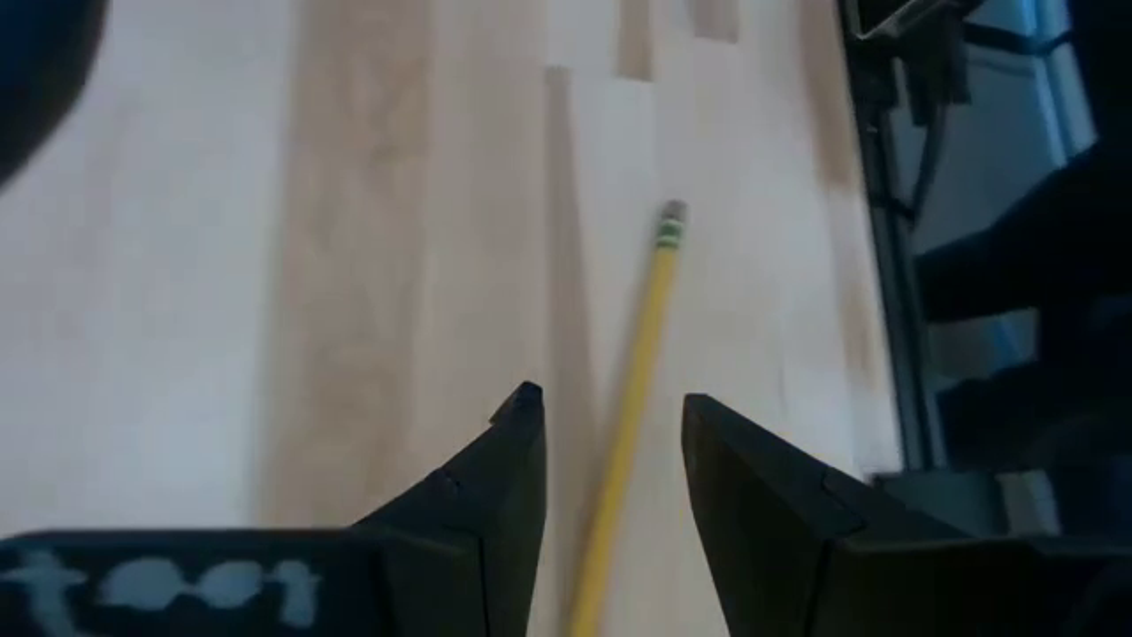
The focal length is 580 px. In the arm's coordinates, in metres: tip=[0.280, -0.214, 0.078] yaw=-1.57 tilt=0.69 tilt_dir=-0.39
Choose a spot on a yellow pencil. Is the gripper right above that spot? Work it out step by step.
Yellow pencil: at (669, 232)
Where the gripper would land: (523, 451)
Error right in the image ≈ 0.052 m
Error up in the image ≈ 0.081 m
Image right, in the arm's axes = (cos(yaw), sin(yaw)) = (cos(-1.57), sin(-1.57)) = (0.001, -1.000)
Image up, in the arm's axes = (-sin(yaw), cos(yaw)) = (1.000, 0.001)
Move = error right × image right + error up × image up = 0.052 × (0.001, -1.000) + 0.081 × (1.000, 0.001) = (0.081, -0.052) m
Target = tip + move = (0.280, -0.214) + (0.081, -0.052) = (0.361, -0.266) m
Length of the move = √(0.081² + (-0.052)²) = 0.096 m
Lined up (within 0.02 m)? 0.096 ≥ 0.02, so no
